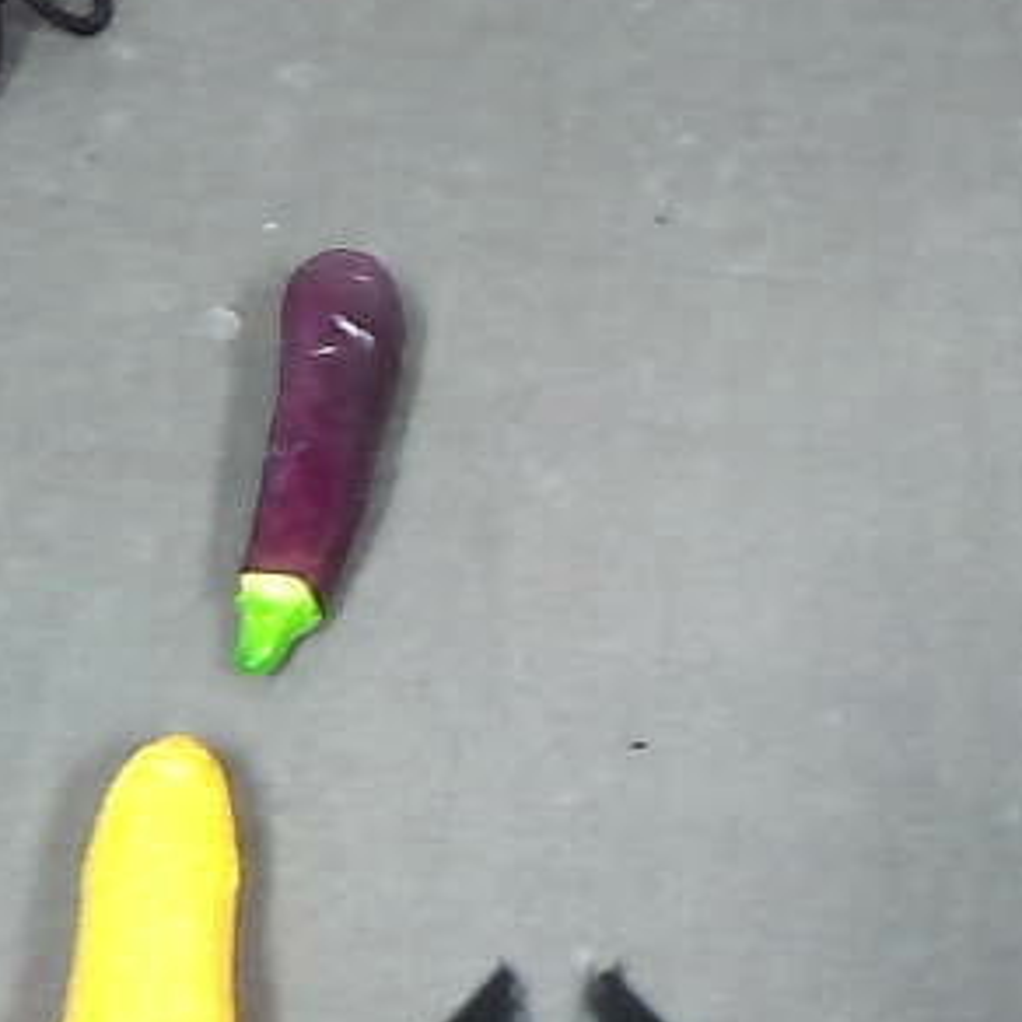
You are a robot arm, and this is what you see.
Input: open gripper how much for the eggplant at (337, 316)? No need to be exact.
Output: 3 cm
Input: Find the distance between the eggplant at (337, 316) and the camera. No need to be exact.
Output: 53 cm
